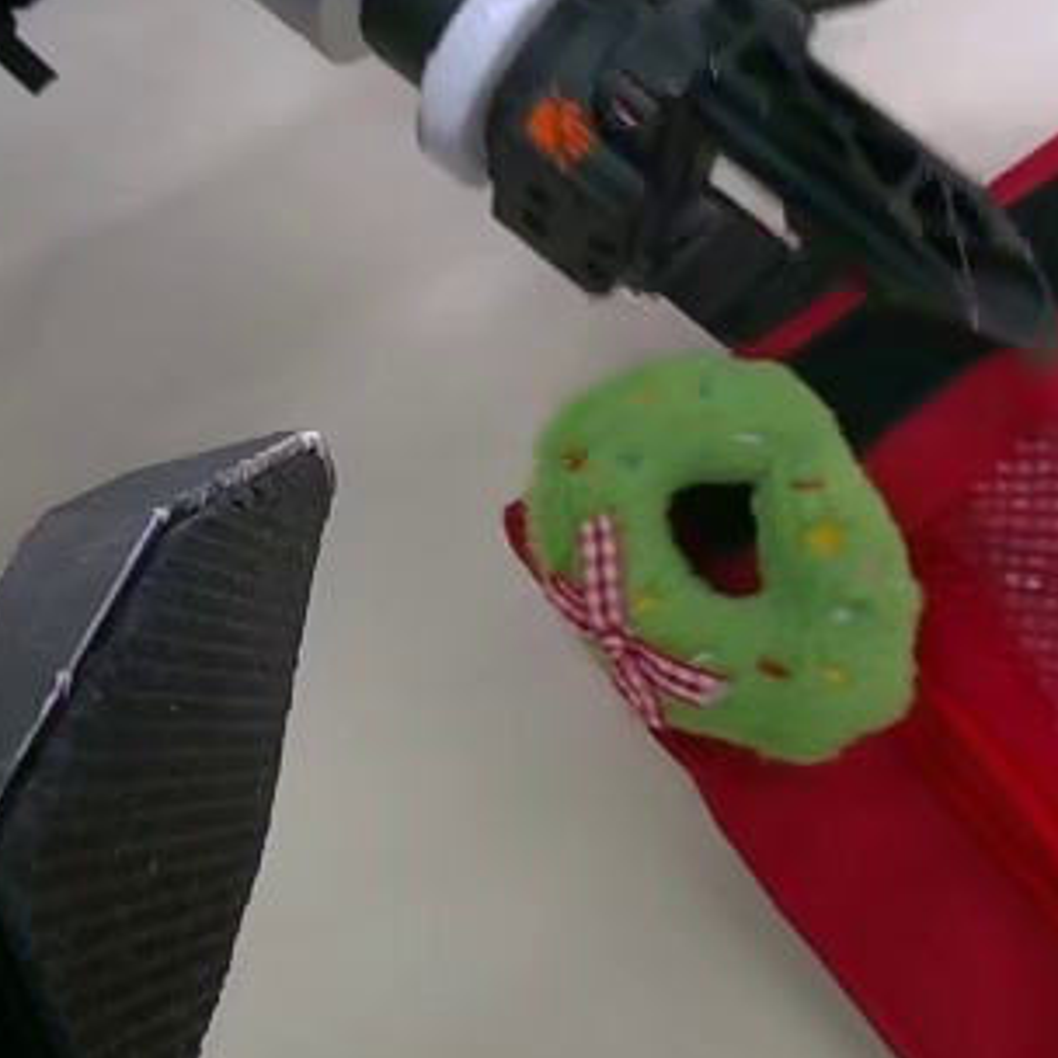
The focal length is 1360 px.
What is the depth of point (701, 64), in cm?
23.4
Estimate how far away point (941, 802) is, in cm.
25.3
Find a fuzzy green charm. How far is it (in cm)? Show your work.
Position in the image: (795, 673)
Edge pixels: (615, 375), (838, 753)
Size in pixels = √((838 - 615)² + (753 - 375)²) = 439 px
True size ≈ 8.1 cm
Depth = focal length · true size / size in pixels = 1360 · 8.1 / 439 = 25.1 cm
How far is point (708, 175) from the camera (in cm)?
25.2
